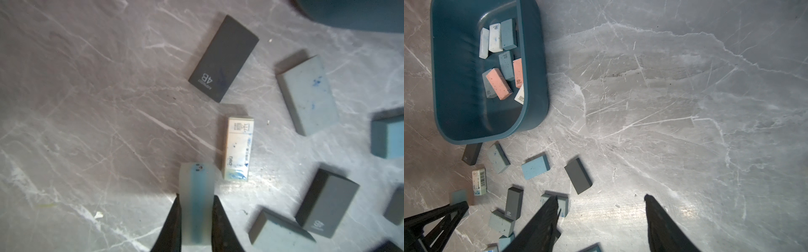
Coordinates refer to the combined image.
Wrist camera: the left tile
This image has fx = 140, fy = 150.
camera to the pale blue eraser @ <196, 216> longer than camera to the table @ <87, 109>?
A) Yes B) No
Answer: B
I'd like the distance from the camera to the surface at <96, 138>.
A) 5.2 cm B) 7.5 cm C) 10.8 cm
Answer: C
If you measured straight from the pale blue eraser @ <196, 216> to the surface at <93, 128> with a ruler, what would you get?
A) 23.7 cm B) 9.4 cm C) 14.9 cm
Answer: B
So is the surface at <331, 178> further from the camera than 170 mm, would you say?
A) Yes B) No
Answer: B
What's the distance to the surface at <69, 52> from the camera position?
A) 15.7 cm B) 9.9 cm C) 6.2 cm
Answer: B
